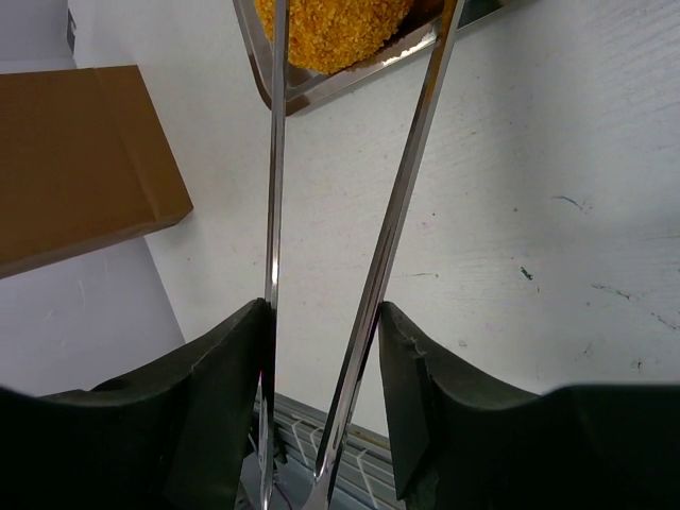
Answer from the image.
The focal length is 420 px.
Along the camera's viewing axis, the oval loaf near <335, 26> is 20.2 centimetres out.
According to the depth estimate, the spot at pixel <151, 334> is 90.7 centimetres from the camera.
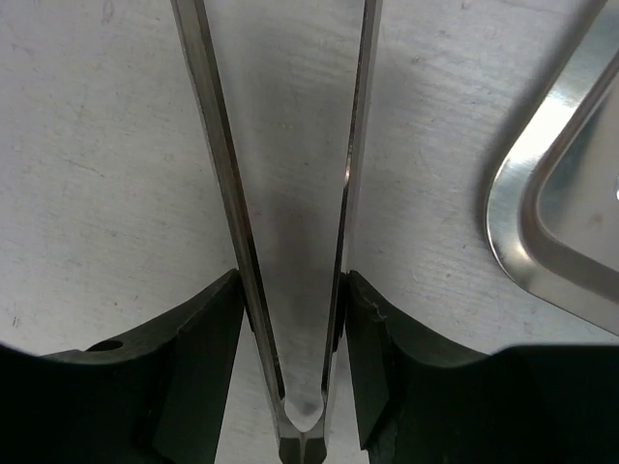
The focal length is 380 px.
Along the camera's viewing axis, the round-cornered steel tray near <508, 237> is 13.5 centimetres out.
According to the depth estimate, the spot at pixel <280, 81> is 13.3 centimetres from the camera.
